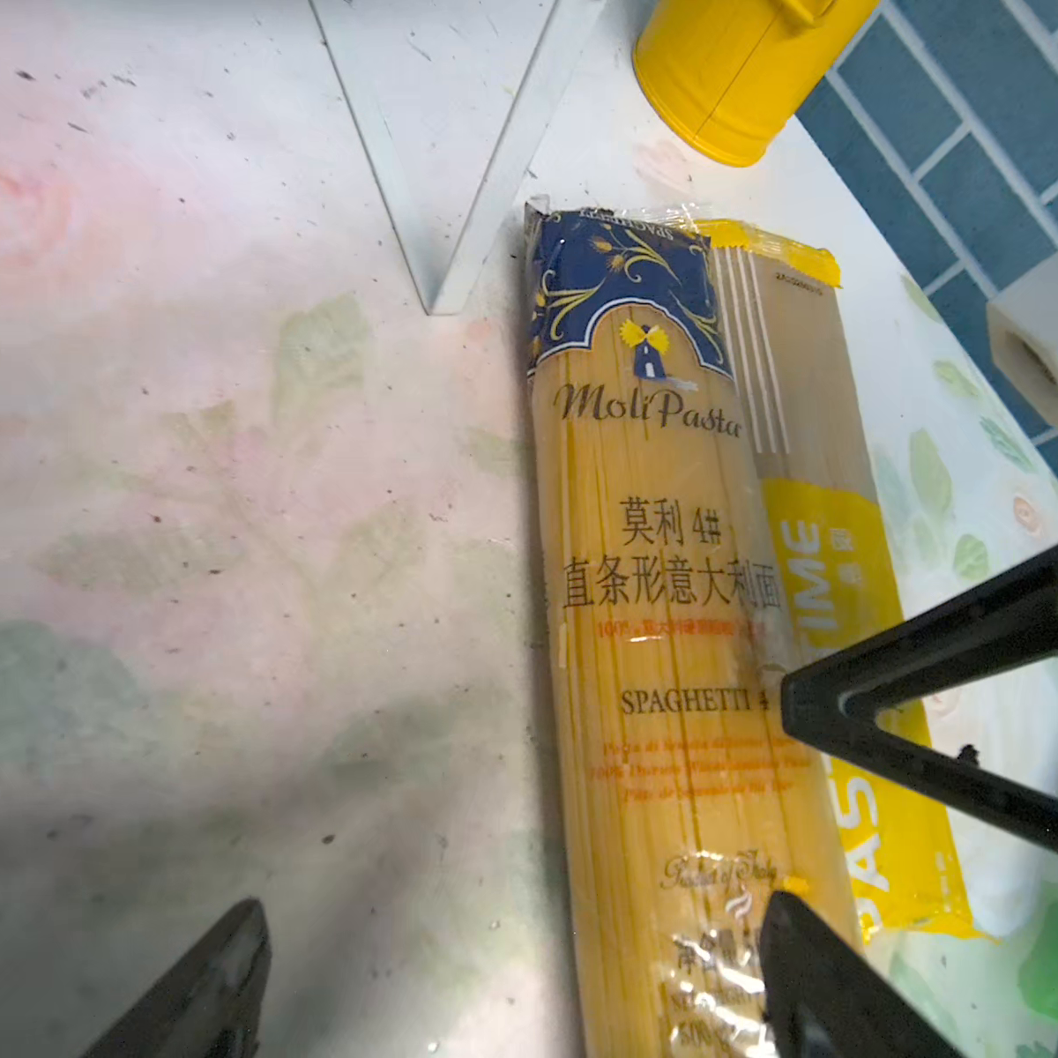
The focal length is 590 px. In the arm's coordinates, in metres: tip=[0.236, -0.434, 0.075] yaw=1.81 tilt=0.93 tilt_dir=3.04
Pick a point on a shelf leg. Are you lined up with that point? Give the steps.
Shelf leg: at (497, 197)
Where the gripper would land if lowered vertically: (397, 895)
Gap right in the image ~ 0.005 m
Gap up in the image ~ 0.175 m
Image right, in the arm's axes = (cos(yaw), sin(yaw)) = (cos(1.81), sin(1.81)) = (-0.237, 0.972)
Image up, in the arm's axes = (-sin(yaw), cos(yaw)) = (-0.972, -0.237)
Move = gap right * image right + gap up * image up = 0.005 * (-0.237, 0.972) + 0.175 * (-0.972, -0.237) = (-0.171, -0.037) m
New position = tip + move = (0.236, -0.434) + (-0.171, -0.037) = (0.065, -0.471) m
Distance to move = sqrt((-0.171)**2 + (-0.037)**2) = 0.175 m
Lined up (within 0.02 m)? 0.175 >= 0.02, so no
